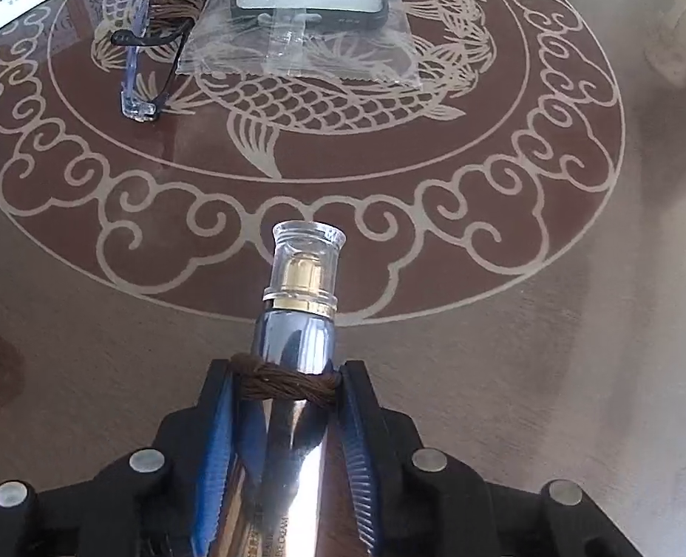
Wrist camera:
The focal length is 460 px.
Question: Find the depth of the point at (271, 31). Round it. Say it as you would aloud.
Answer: Seventeen centimetres.

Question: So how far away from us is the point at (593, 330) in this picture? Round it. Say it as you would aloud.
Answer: Fifteen centimetres.

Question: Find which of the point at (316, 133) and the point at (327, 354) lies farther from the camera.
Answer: The point at (316, 133).

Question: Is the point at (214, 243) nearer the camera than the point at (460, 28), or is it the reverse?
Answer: The point at (214, 243).

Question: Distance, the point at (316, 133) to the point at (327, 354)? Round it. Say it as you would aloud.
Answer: Nine centimetres.

